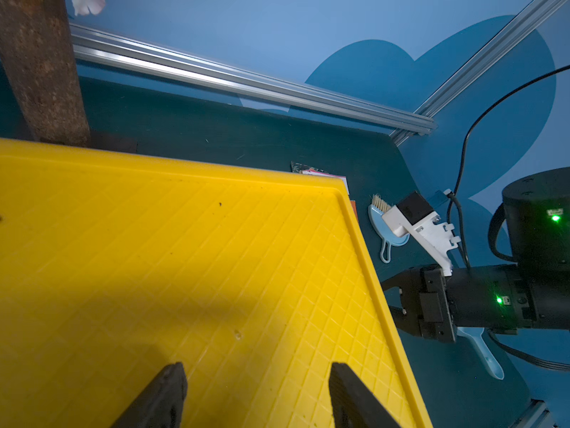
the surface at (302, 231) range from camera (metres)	0.151
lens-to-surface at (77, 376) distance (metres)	0.075
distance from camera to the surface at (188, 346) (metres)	0.096
